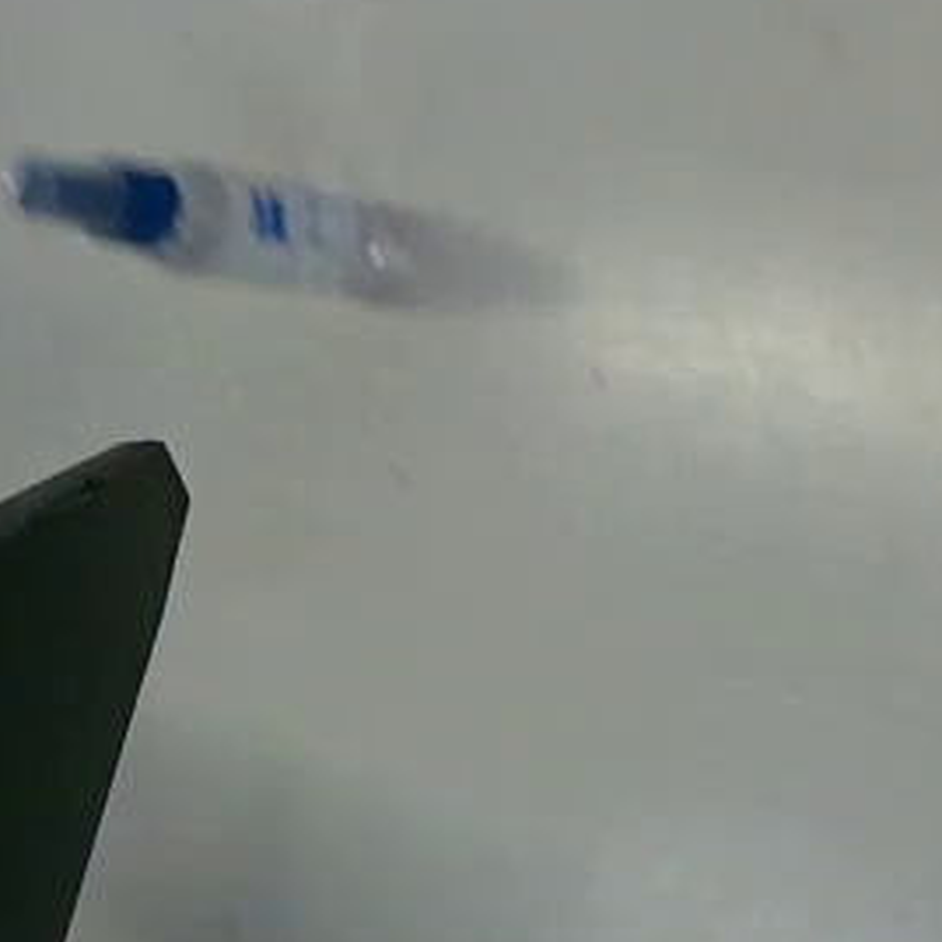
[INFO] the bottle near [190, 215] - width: 1.2 inches.
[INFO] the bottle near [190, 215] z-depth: 14.4 inches.
